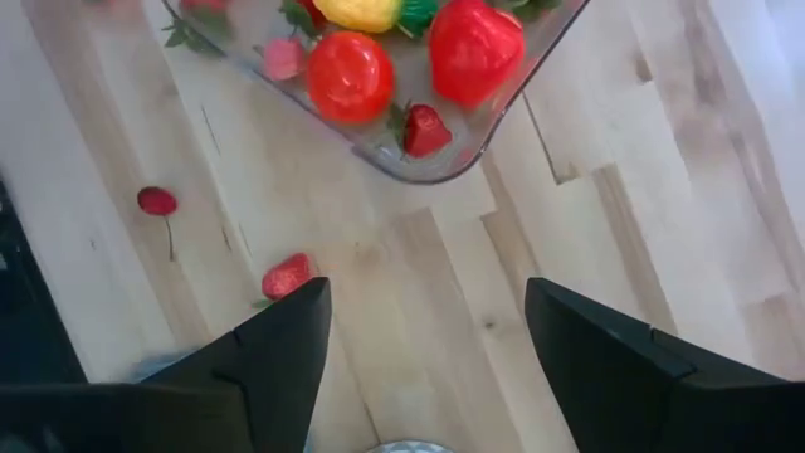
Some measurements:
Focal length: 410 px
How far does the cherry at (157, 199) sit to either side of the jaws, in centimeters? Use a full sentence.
For the fingers to line up with the cherry at (157, 199), the hand should shift 17.3 cm to the left.
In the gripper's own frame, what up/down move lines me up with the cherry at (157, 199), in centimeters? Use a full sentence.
The TCP, moving up or down in the tool frame to center on the cherry at (157, 199), needs to go 2.5 cm down.
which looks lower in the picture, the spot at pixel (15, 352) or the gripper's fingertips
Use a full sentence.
In the picture, the spot at pixel (15, 352) appears lower than the gripper's fingertips.
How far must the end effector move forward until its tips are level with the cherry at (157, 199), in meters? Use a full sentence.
The gripper's remaining advance to be level with the cherry at (157, 199) is 0.164 m.
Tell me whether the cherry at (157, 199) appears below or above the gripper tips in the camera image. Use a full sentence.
In the camera image, the cherry at (157, 199) is above the gripper tips.
